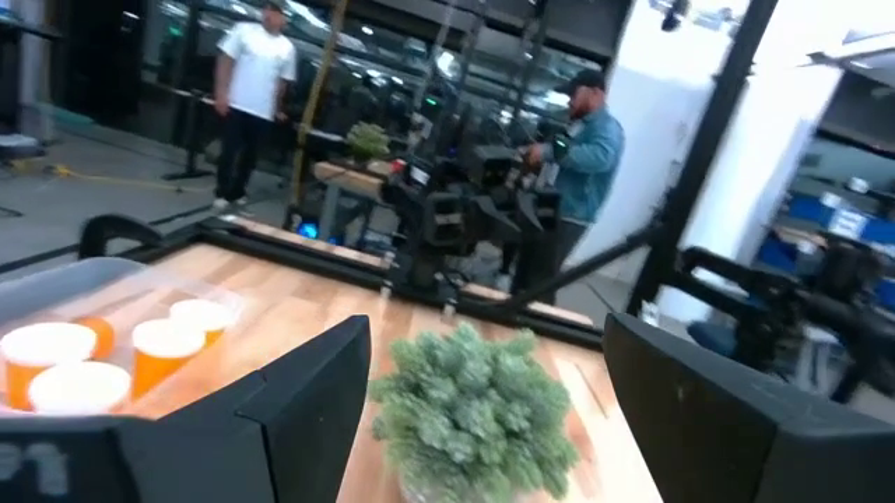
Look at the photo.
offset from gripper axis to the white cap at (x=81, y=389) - 23.2 cm left, 11.1 cm down.
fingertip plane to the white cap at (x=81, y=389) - 12.8 cm.
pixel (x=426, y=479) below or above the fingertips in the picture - Below.
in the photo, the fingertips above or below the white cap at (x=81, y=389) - Above.
